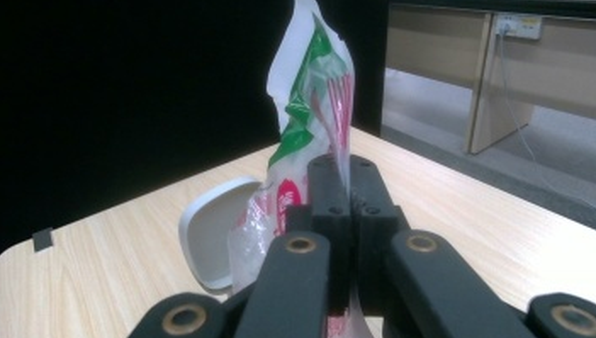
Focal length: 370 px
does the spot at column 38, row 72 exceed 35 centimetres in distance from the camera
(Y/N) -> Y
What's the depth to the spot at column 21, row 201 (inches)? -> 31.0 inches
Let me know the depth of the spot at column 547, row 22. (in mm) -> 1358 millimetres
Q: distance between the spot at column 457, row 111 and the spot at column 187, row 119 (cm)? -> 185.2 centimetres
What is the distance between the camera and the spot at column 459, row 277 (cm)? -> 6.1 centimetres
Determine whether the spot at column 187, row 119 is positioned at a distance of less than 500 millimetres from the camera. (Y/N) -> N
